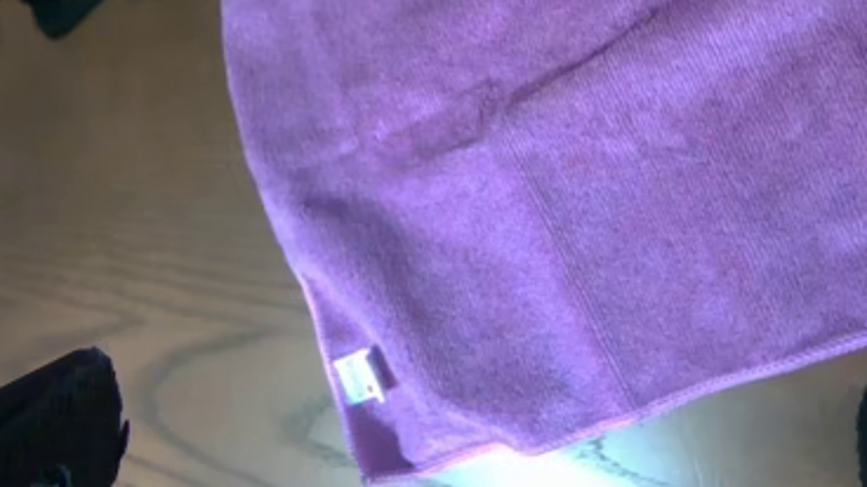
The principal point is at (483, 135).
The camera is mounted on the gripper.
**If the gripper's fingertips are the origin and the axes are the camera's (x forward, y left, z up), what are the white label's coordinates in cm?**
(24.3, 5.6, -6.7)

